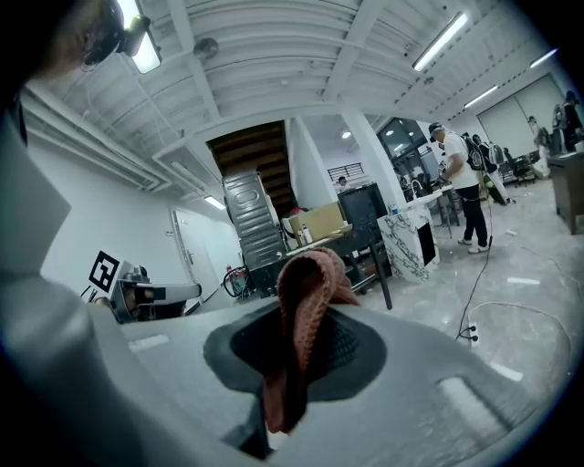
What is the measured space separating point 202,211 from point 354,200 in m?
4.12

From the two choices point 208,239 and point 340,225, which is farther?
point 208,239

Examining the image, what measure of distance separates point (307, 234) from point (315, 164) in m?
1.12

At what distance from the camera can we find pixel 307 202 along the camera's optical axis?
278.1cm

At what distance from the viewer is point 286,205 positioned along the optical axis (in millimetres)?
3439

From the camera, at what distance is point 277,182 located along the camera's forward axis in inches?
114.45

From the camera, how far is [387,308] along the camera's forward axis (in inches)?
44.01

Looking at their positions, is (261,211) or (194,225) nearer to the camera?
(261,211)

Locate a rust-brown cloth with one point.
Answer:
[306, 310]

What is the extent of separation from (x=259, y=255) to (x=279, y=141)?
2.01m

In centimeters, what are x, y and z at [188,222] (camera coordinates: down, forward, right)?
(-19.6, 287.1, -256.8)

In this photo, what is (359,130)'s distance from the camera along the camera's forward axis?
1831 millimetres

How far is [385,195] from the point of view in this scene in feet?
6.11

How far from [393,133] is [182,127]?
7.55 m

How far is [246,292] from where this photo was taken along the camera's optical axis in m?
2.21

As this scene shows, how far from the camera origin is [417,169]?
4.71 m

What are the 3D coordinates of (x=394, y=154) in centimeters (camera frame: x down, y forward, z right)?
(-355.8, 518.3, 470.8)

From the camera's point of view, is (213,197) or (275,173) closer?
(275,173)
